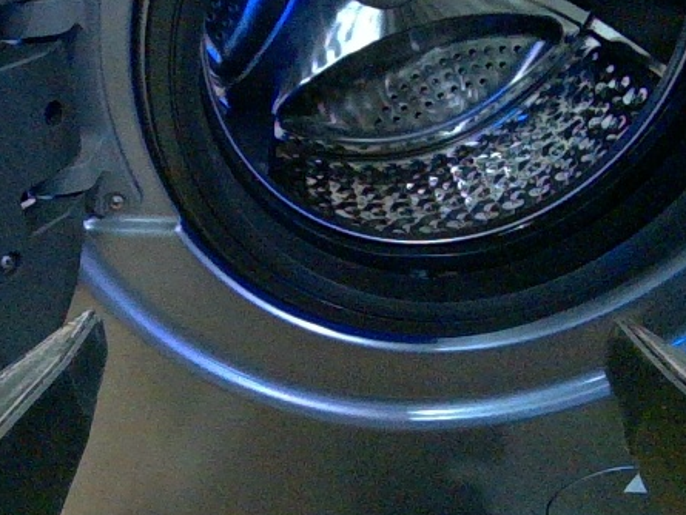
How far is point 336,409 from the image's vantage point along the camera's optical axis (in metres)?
0.481

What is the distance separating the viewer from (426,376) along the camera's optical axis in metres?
0.480

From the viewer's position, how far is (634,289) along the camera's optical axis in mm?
452

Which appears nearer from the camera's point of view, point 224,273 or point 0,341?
point 0,341

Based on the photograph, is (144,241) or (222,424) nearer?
(144,241)

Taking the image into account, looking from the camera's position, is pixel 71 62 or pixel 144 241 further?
pixel 144 241

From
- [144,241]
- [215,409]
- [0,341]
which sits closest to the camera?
[0,341]

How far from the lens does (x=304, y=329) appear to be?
1.444 feet

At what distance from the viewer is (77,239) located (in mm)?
339

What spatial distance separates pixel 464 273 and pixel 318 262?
0.390ft

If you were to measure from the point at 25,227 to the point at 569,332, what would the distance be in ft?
1.222

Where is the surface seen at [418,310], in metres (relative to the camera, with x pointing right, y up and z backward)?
(0.055, -0.039, -0.463)

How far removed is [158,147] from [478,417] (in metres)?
0.318

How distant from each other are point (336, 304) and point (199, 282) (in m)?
0.102

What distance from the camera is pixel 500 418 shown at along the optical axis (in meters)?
0.494

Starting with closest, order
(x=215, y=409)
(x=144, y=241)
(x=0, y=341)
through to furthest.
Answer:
(x=0, y=341) → (x=144, y=241) → (x=215, y=409)

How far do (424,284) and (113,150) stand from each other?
0.819ft

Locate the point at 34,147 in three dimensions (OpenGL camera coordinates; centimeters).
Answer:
(-14.7, 5.2, -27.9)

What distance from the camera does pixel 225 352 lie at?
1.468 ft

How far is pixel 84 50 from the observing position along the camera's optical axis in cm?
29.9

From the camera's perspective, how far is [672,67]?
429mm

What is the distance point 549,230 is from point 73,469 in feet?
1.493

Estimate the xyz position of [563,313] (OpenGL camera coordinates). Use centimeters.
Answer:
(16.1, -4.1, -46.8)
